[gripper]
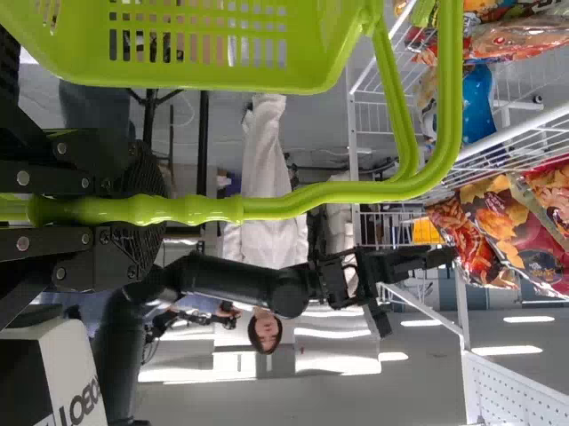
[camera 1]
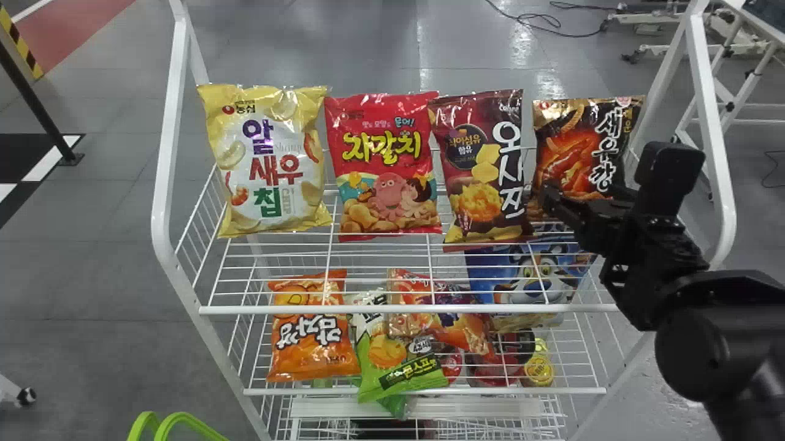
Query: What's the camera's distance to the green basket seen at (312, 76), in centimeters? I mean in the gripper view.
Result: 34.5 cm
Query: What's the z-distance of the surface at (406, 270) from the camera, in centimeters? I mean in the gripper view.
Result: 58.2 cm
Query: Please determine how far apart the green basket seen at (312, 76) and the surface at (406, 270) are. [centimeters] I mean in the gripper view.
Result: 37.7 cm
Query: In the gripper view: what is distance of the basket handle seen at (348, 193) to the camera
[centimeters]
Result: 18.6 cm
